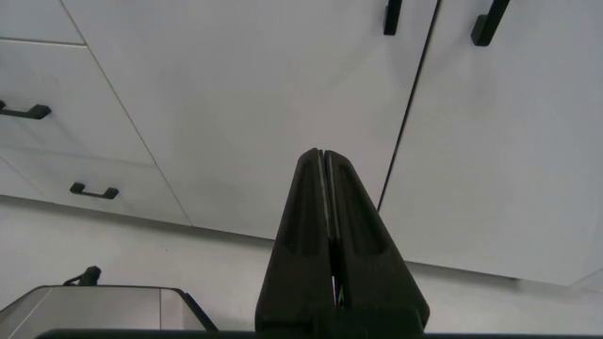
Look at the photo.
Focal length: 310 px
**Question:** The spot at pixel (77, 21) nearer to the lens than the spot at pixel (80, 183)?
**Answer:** yep

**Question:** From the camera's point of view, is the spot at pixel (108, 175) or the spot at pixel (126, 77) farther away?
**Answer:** spot at pixel (108, 175)

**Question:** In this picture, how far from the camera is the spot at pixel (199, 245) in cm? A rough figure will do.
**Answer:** 76

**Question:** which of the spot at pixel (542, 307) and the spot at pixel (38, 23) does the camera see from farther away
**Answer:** spot at pixel (542, 307)

